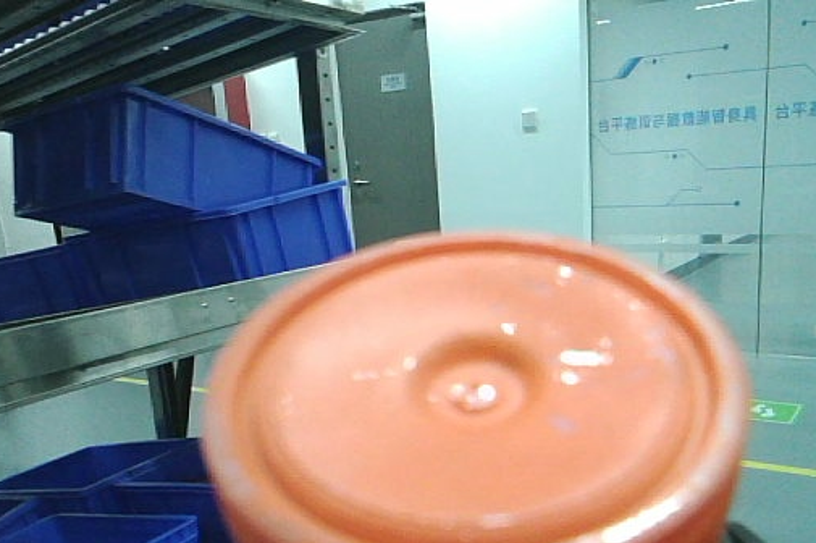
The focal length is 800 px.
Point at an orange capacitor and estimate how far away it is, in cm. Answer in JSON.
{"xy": [474, 443], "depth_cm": 7.2}
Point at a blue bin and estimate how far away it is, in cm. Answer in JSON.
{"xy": [115, 157], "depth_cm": 120.9}
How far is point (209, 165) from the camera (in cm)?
136.9
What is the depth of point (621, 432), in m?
0.071
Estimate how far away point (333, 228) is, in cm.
179.7
